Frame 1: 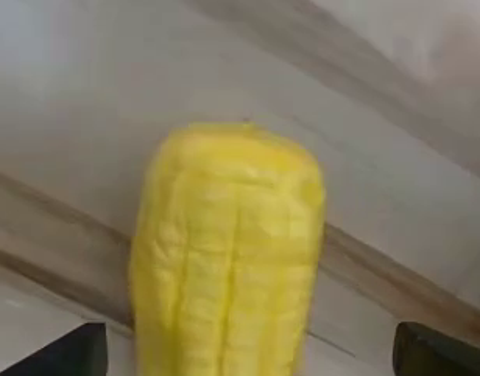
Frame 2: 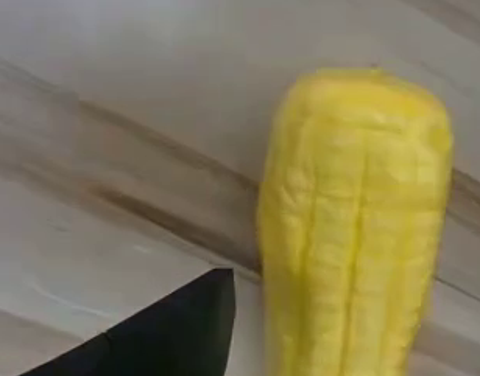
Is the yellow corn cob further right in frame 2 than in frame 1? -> yes
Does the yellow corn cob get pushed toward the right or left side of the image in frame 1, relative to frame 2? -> left
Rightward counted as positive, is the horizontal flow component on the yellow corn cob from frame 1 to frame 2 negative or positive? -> positive
